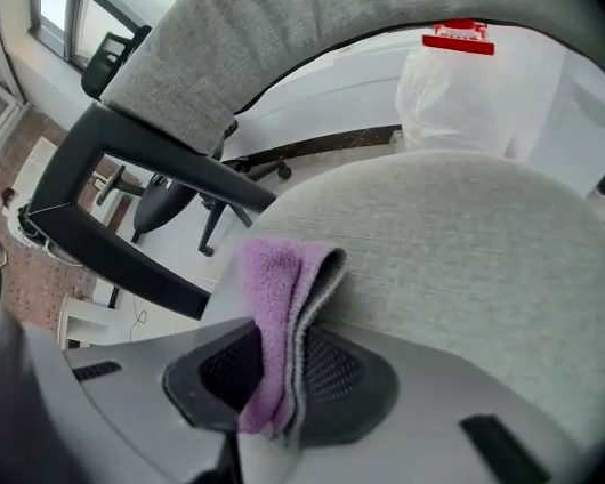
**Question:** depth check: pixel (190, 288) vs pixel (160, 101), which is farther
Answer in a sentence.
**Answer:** Pixel (190, 288) is the farther one.

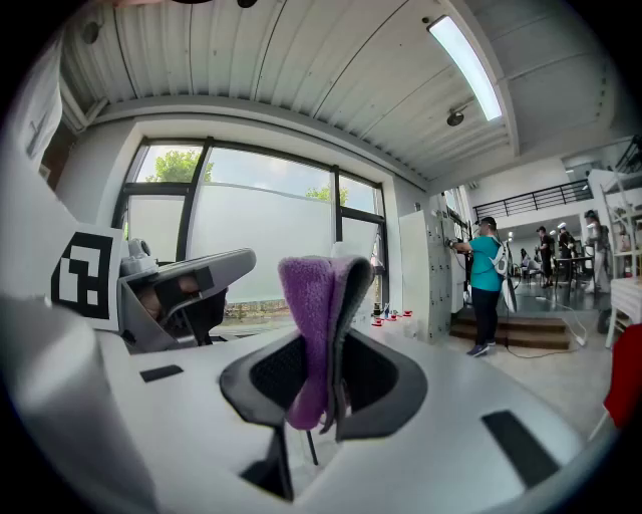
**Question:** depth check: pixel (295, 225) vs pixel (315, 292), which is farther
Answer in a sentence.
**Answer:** Pixel (295, 225) is the farther one.

